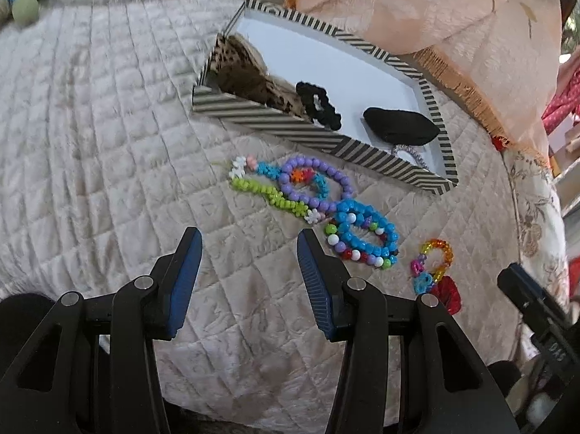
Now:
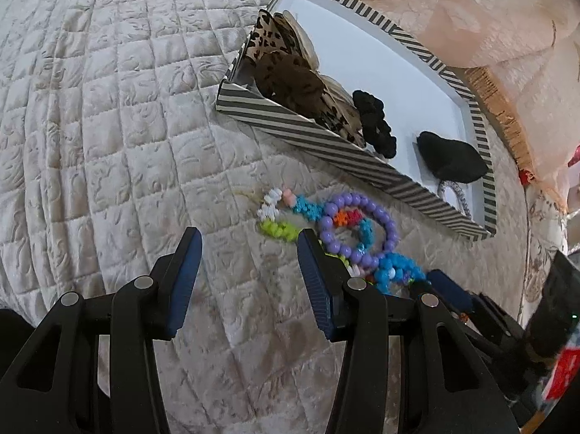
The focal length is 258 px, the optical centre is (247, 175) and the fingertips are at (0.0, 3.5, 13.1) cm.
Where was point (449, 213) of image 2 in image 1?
[405, 169]
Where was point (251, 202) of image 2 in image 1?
[224, 169]
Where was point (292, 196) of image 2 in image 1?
[254, 160]
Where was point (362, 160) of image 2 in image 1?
[313, 134]
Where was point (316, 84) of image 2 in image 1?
[258, 78]
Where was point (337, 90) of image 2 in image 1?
[282, 84]
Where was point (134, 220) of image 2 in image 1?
[139, 188]
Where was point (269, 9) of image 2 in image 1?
[225, 33]
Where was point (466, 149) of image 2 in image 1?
[412, 116]
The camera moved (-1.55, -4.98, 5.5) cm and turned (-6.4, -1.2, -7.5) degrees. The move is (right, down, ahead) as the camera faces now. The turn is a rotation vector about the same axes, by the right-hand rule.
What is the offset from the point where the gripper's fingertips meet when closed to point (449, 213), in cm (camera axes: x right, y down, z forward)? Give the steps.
Match in image 1: (405, 169)
Lens distortion: too large to triangulate
Depth by eye ~ 18.1 cm
Right of the camera ~ 18.5 cm
Down from the camera ~ 3.5 cm
From the fingertips = (right, down, depth) - fingertips = (18.5, 3.5, 18.1) - (0.0, 3.5, 13.1) = (18.5, 0.0, 5.0) cm
Between the fingers? no
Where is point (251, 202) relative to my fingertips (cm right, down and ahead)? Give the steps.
Match in image 1: (224, 169)
Lens distortion: small
Corrected for the turn = (224, 169) rotated by (6.4, 1.2, 7.5) degrees = (232, 137)
Parallax in y = 137 - 202 = -65 px
Pixels from centre = 137 - 175 = -38 px
Depth = (focal length * move down - pixels from centre * move ahead) / parallax = (258 * (-4.98) - (-38) * 5.5) / (-65) = (-1284.84 - (-209)) / (-65) = -1075.84 / (-65) = 16.6 cm
Right of the camera = (x - centre x) * depth / focal length = (251 - 247) * 16.6 / 258 = 0.3 cm
Down from the camera = (y - centre y) * depth / focal length = (202 - 175) * 16.6 / 258 = 1.7 cm
From the fingertips = (right, down, depth) - fingertips = (0.3, 1.7, 16.6) - (0.0, 3.5, 13.1) = (0.3, -1.8, 3.5) cm
Between the fingers? no
